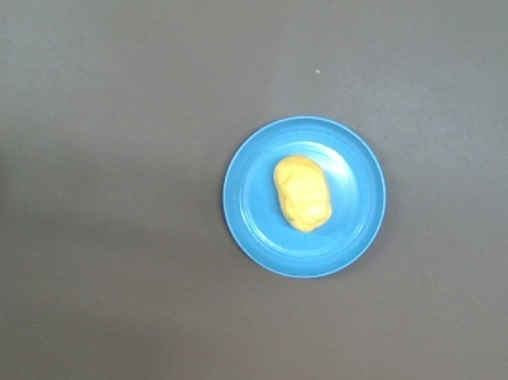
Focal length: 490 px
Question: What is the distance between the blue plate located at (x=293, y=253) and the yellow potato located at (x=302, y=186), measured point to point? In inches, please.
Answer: about 3.9 inches

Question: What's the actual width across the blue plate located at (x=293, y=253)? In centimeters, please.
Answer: about 19.6 centimeters

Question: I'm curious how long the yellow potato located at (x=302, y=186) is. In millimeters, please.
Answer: about 90 millimeters

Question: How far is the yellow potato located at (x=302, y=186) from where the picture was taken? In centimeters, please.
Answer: about 55.8 centimeters

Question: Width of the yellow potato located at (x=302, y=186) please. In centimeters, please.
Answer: about 5.7 centimeters

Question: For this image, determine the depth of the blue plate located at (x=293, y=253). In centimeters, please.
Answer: about 61.7 centimeters

